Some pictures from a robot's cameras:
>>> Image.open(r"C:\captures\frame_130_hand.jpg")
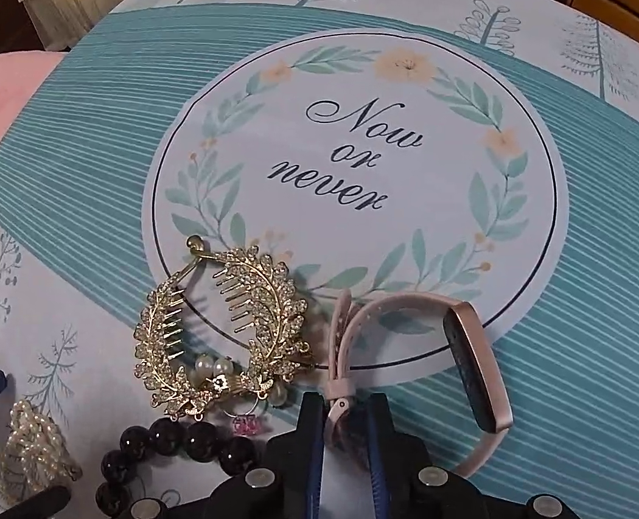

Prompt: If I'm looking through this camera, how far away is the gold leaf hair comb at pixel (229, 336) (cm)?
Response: 14.1 centimetres

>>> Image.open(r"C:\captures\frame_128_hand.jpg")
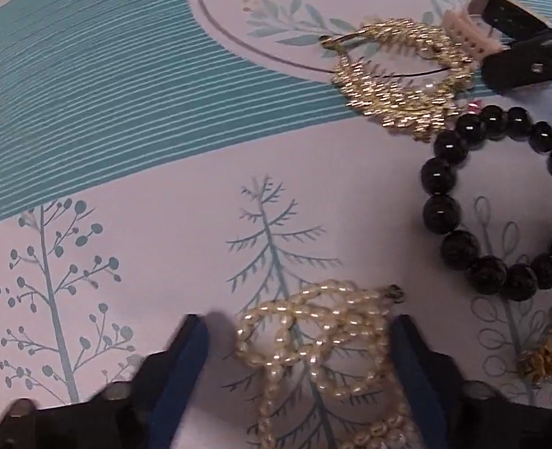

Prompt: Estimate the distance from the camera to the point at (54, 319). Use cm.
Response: 13.3 centimetres

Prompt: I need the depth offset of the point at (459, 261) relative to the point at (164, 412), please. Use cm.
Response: 4.3 centimetres

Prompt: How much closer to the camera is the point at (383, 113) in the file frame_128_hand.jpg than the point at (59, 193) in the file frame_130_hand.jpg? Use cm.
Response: 5.3 centimetres

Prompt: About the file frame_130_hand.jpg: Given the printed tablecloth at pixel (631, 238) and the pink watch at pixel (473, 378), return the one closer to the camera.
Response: the pink watch

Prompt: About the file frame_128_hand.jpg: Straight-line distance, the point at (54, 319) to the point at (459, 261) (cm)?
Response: 17.0 centimetres

